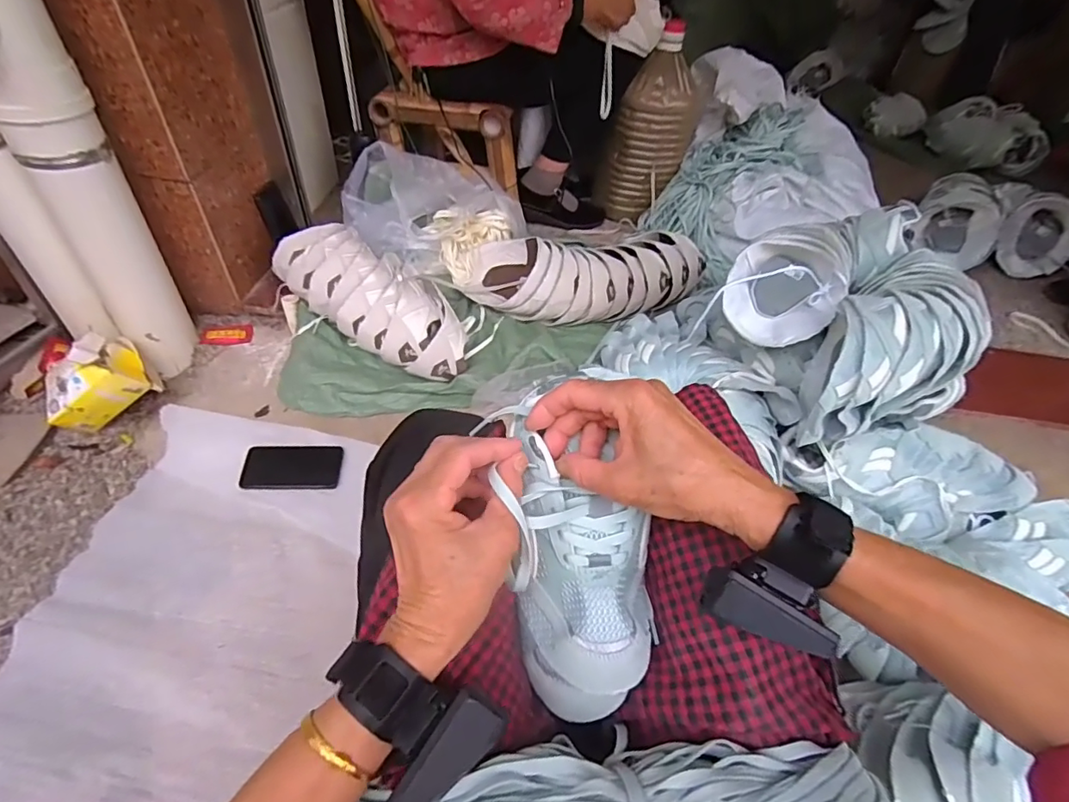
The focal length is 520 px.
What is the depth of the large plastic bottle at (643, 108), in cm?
124.8
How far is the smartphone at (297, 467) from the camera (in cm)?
87.3
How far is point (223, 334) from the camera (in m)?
1.014
